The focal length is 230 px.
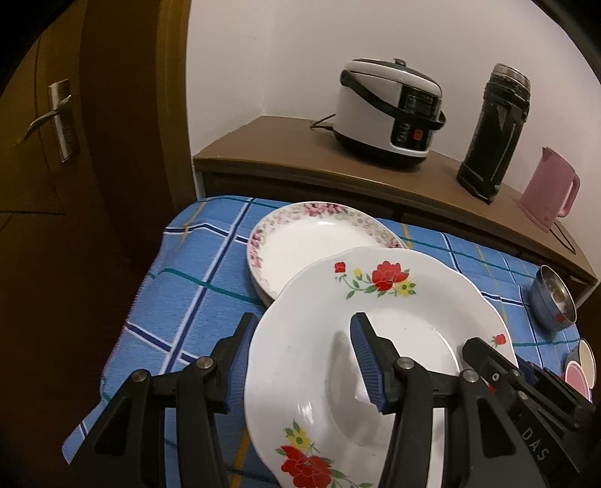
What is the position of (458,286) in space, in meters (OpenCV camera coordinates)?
(0.115, 0.020, 0.141)

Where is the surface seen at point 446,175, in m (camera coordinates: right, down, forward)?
(0.342, -0.197, 0.448)

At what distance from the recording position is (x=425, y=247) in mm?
310

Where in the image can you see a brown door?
[56, 120]

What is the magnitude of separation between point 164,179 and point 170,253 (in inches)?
5.00

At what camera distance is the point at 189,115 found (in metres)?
0.292

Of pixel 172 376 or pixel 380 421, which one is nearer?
pixel 172 376

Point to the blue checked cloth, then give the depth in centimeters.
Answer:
(188, 293), 21.4 centimeters

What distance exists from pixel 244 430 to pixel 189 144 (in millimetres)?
393

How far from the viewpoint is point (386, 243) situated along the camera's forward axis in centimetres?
27.1

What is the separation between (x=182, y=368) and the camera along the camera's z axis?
0.161 meters

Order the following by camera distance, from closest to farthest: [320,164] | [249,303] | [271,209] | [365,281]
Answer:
[365,281]
[249,303]
[271,209]
[320,164]

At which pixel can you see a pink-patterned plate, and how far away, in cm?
(308, 240), 28.4 cm

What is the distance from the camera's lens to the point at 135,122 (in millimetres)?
229

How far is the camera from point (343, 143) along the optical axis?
41.1 cm

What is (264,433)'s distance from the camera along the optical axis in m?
0.074

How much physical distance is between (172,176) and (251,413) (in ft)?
1.151

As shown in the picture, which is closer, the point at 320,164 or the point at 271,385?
the point at 271,385

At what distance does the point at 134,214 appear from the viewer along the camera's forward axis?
360mm

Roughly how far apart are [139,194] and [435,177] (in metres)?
0.587
